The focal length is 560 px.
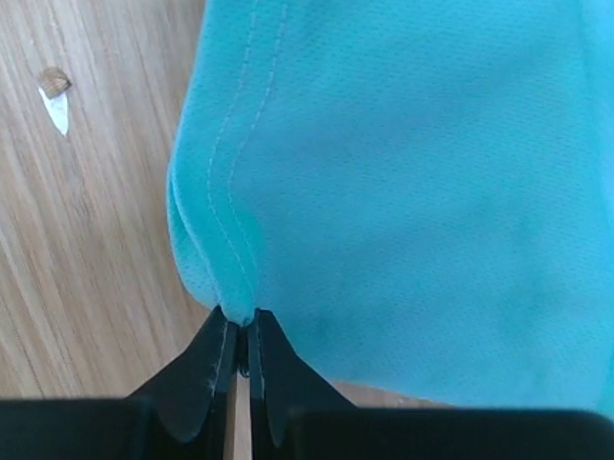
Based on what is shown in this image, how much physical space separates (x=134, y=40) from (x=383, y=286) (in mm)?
90

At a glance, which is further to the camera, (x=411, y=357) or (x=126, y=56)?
(x=411, y=357)

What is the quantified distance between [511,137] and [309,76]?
0.055m

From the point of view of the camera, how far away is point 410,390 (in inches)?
6.59

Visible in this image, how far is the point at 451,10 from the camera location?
13.5 centimetres

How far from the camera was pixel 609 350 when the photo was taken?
0.167m

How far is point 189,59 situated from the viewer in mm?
136

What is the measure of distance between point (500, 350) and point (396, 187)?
58mm

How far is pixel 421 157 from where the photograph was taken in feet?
0.487

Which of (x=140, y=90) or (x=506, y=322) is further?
(x=506, y=322)

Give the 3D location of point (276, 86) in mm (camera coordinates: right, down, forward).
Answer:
(-8, -35, 137)

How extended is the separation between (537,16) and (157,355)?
0.132 m

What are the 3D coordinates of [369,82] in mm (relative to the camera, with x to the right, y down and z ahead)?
(15, -36, 139)

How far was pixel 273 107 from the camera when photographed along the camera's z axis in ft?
0.456

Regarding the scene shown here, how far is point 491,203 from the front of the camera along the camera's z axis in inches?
6.05

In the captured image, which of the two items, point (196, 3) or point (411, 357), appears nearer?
point (196, 3)

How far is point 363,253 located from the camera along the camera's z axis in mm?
153

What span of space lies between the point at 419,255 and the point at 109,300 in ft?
0.285

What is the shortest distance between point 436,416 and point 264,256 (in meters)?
0.117

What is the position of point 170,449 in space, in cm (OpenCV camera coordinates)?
(-1.2, 2.0, 4.9)

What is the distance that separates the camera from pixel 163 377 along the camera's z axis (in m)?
0.092
